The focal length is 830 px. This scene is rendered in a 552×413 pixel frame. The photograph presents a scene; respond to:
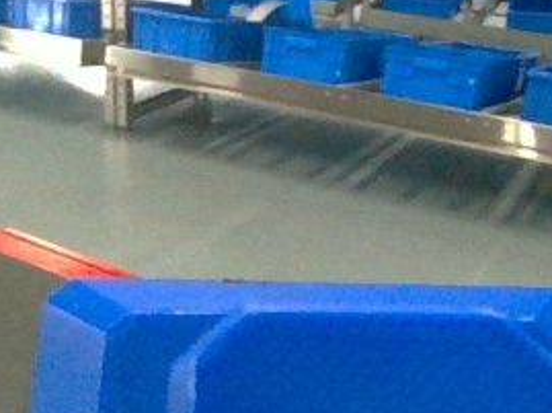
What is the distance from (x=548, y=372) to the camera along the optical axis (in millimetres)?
66

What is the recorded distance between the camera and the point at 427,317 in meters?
0.067

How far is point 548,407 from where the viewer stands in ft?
0.211

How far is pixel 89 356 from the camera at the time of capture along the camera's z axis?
0.063 meters

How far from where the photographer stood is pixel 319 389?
6.3 centimetres

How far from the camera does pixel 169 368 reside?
63 millimetres

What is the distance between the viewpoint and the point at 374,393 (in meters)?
0.064

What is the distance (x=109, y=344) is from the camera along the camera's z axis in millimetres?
63

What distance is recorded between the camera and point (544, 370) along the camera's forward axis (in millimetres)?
66
